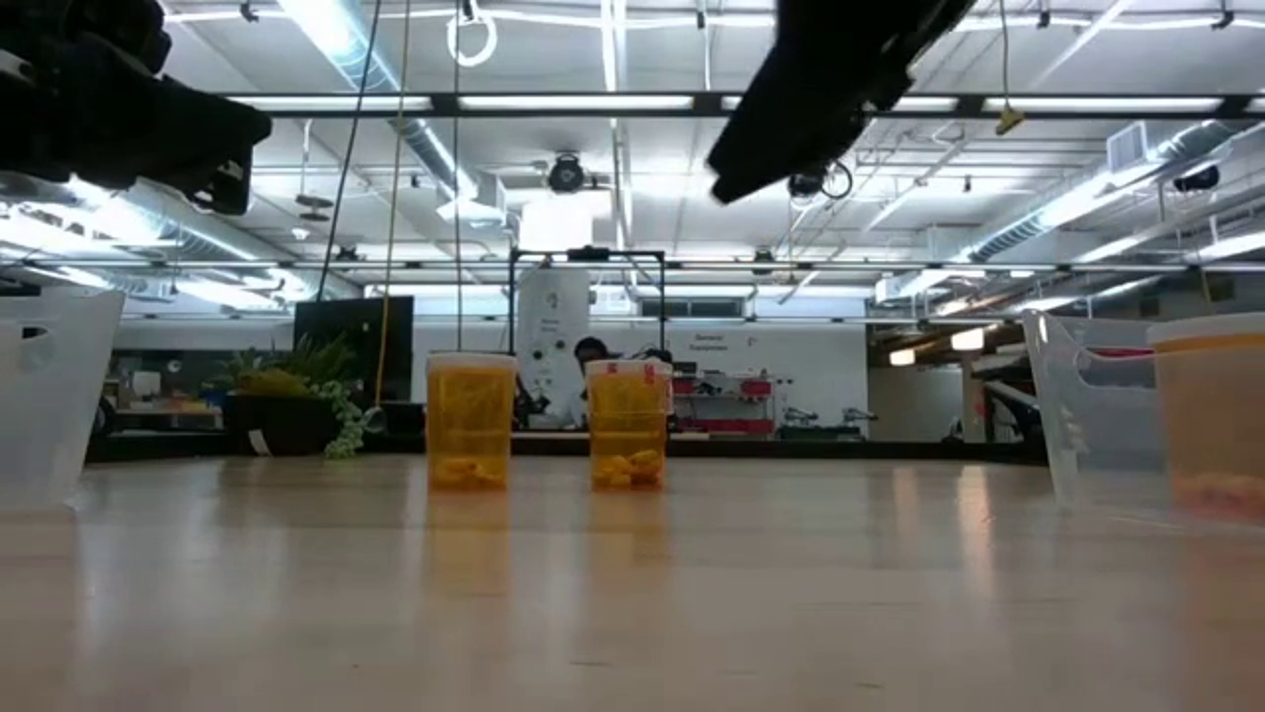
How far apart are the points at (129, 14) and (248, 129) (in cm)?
11.1
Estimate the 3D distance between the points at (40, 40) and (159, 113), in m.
0.066
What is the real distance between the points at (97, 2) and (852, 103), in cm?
38.7
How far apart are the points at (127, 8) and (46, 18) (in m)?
0.040
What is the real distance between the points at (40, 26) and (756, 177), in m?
0.370
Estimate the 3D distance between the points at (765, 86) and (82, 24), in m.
0.354
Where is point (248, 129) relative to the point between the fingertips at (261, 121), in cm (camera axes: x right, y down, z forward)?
-0.3, 0.6, -0.6
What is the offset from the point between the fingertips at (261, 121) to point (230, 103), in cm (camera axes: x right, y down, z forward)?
-1.1, -0.6, -1.0
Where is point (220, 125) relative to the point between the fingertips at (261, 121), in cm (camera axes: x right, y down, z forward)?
-1.5, 0.6, -1.1
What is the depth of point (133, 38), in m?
0.363
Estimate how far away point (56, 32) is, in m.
0.326
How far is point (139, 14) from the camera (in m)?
0.360
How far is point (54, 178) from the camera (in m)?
0.369
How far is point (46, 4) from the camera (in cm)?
32.5
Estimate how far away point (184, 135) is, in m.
0.323
